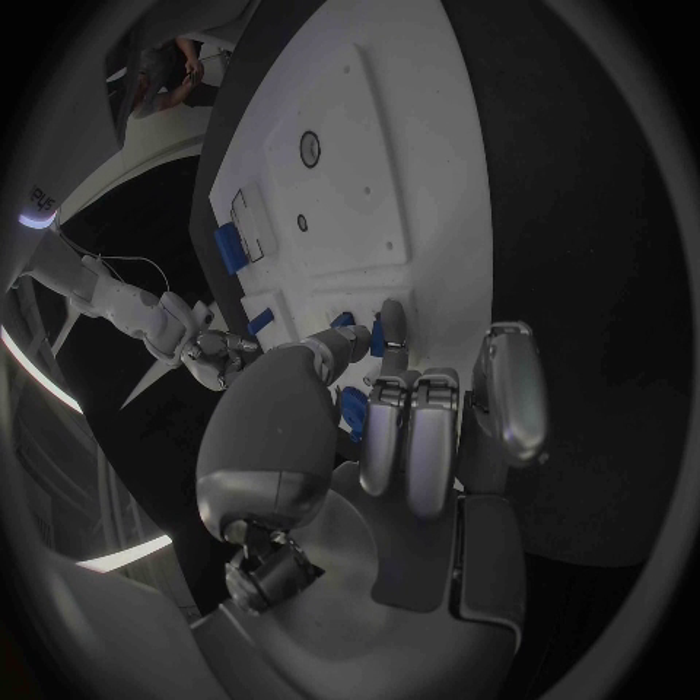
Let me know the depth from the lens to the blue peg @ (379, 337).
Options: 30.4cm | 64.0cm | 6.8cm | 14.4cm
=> 14.4cm
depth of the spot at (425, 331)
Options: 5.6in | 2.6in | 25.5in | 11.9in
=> 5.6in
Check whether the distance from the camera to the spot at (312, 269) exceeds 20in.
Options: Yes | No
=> No
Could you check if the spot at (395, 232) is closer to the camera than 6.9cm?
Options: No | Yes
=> No
